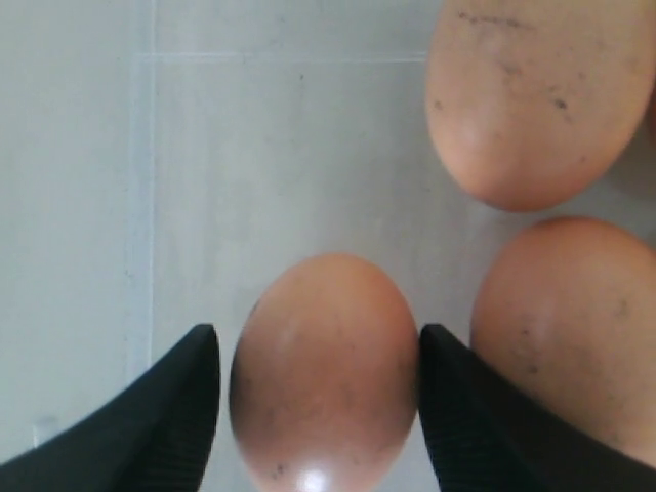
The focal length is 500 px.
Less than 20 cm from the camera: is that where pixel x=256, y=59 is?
yes

